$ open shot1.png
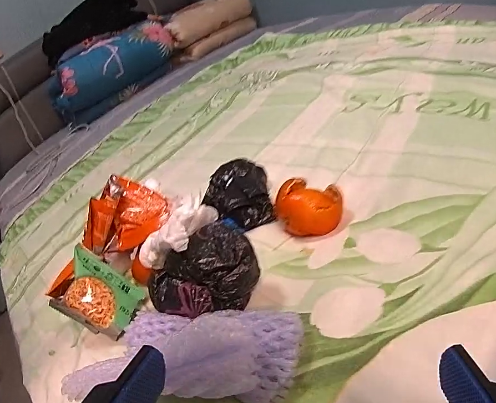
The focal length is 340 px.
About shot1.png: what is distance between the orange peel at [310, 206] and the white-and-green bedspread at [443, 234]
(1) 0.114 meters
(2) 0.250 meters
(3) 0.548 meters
(1) 0.114 meters
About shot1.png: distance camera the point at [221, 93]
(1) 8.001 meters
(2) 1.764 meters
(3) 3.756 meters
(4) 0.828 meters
(4) 0.828 meters
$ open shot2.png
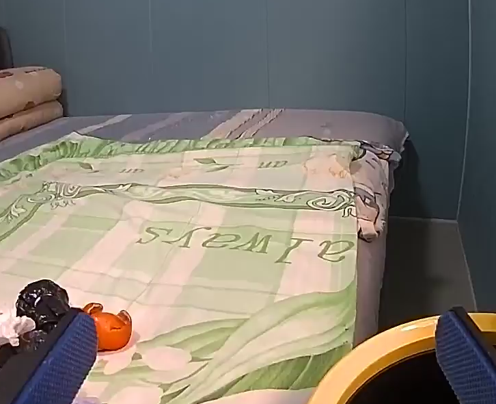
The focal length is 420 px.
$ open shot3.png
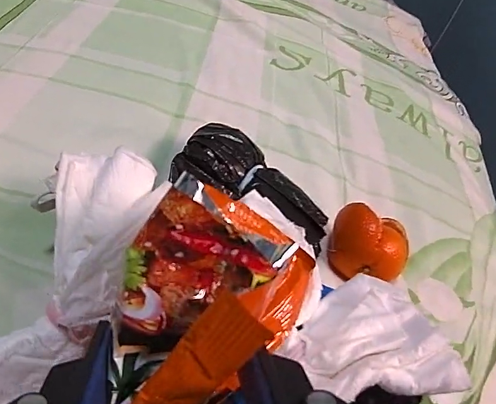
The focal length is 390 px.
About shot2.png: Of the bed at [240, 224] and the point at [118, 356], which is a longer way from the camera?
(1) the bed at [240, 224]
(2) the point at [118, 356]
(1) the bed at [240, 224]
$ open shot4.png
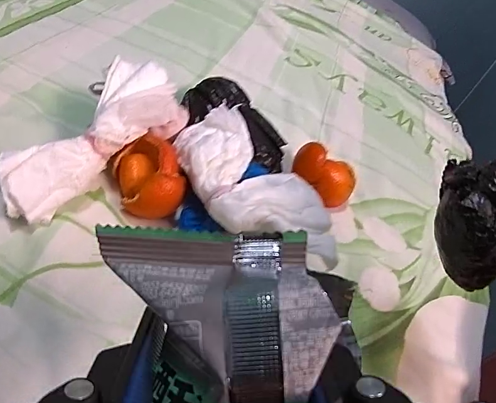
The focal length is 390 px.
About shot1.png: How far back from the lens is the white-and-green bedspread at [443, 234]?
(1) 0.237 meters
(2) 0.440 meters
(1) 0.237 meters
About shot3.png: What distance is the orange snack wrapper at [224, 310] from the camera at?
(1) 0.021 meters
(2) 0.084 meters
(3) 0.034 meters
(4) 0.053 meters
(2) 0.084 meters
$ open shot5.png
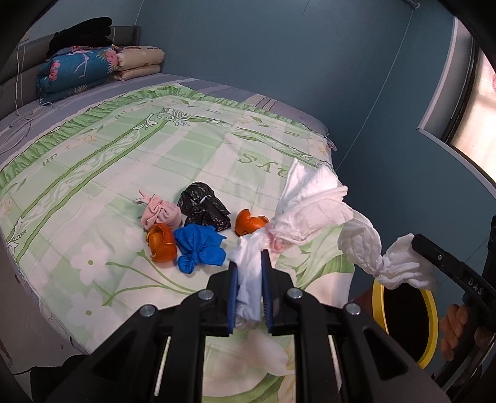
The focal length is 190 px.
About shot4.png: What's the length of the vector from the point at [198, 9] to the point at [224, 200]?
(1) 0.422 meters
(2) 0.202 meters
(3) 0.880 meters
(1) 0.422 meters
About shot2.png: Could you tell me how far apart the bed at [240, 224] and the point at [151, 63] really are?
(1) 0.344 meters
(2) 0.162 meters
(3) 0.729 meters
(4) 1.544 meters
(4) 1.544 meters
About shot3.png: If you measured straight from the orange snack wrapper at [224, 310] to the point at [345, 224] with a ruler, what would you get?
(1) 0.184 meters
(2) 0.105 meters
(1) 0.184 meters
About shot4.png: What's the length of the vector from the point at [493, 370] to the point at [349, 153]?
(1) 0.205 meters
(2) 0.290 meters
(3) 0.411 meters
(2) 0.290 meters
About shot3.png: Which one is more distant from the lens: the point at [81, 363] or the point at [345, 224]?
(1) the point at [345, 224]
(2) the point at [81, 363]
(1) the point at [345, 224]
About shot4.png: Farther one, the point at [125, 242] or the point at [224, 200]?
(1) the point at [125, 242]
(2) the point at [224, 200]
(2) the point at [224, 200]
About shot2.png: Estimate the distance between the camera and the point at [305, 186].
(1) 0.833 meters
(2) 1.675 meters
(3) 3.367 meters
(1) 0.833 meters
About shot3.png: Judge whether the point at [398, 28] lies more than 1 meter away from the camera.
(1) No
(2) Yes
(1) No
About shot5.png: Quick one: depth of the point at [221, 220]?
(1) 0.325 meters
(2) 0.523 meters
(1) 0.325 meters
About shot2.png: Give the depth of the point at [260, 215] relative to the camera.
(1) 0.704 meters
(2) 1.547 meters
(1) 0.704 meters
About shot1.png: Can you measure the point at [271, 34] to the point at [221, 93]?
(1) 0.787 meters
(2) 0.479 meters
(2) 0.479 meters
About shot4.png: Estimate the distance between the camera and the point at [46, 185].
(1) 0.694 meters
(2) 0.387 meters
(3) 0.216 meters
(3) 0.216 meters
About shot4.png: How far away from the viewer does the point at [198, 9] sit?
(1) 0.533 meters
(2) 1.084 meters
(1) 0.533 meters
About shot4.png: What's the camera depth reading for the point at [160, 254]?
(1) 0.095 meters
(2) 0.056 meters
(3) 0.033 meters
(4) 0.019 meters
(1) 0.095 meters
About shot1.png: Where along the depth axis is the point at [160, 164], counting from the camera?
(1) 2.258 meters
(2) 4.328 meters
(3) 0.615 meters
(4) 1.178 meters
(3) 0.615 meters
